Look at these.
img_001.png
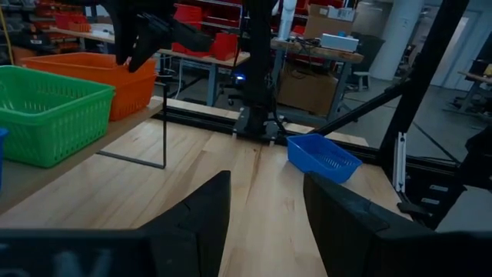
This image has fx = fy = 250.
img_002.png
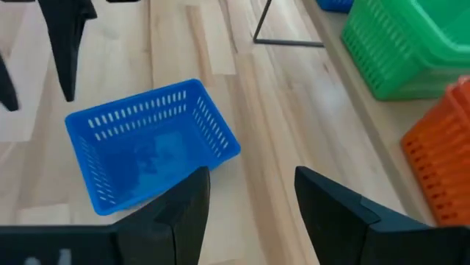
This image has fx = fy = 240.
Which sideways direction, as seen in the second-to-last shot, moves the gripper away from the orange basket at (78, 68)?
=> right
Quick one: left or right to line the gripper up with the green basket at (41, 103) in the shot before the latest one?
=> left
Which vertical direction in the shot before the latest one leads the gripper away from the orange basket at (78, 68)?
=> down
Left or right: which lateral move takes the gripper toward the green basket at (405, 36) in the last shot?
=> right
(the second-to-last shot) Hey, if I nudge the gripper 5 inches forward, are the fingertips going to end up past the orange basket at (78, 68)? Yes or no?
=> no
